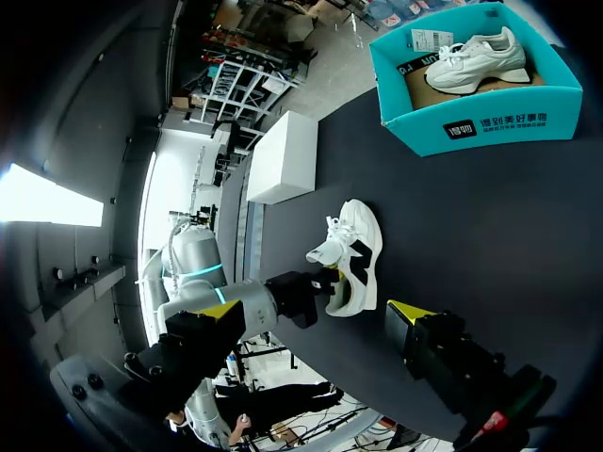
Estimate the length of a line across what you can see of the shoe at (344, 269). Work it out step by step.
Actual size ≈ 27.1 cm
Opposite edges: (344, 203), (344, 315)
Size in pixels = 315 - 203 = 112 px
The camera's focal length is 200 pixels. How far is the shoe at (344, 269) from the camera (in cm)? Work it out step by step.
Distance from the camera = focal length * actual size / size in pixels = 200 * 27.1 / 112 = 48.4 cm
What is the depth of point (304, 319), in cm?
34.7
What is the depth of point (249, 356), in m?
1.759
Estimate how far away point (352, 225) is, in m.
0.463
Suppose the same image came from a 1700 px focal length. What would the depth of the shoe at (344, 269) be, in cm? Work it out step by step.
Distance from the camera = focal length * actual size / size in pixels = 1700 * 27.1 / 112 = 411.3 cm
